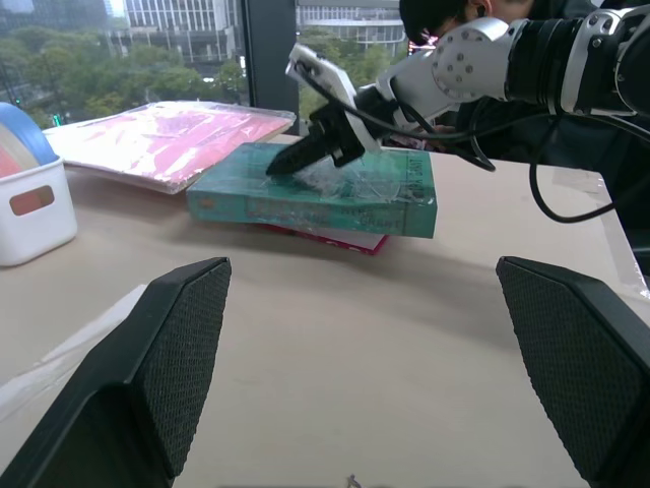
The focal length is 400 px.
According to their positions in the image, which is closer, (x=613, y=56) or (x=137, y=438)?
(x=137, y=438)

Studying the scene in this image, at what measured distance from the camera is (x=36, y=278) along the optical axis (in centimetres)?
36.9

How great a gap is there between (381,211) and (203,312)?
30.0cm

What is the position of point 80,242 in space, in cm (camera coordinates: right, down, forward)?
(-26.2, -0.3, 42.3)

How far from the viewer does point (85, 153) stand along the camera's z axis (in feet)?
1.66

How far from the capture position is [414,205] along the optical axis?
0.36 meters

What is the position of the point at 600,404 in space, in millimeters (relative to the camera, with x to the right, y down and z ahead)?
(45, 26, 64)

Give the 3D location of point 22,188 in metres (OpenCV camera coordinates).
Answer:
(-0.289, -0.054, 0.376)

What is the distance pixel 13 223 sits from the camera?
374mm

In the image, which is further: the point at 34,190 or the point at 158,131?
the point at 158,131

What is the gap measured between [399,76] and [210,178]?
0.703ft

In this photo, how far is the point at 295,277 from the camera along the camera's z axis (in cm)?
35.7

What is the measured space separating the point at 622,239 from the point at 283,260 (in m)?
0.35

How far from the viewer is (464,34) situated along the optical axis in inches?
12.21

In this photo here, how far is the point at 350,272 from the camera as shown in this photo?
0.36m

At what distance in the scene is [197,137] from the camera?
0.58m

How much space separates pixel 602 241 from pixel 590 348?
424 mm

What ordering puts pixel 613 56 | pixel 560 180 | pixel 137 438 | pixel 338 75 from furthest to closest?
pixel 560 180 → pixel 338 75 → pixel 613 56 → pixel 137 438

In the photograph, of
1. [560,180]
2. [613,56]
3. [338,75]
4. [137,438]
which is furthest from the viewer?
[560,180]

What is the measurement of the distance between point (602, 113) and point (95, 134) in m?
0.60

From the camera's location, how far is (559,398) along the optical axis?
75 mm

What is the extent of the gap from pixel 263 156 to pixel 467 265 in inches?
10.34

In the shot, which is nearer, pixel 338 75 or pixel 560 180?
pixel 338 75
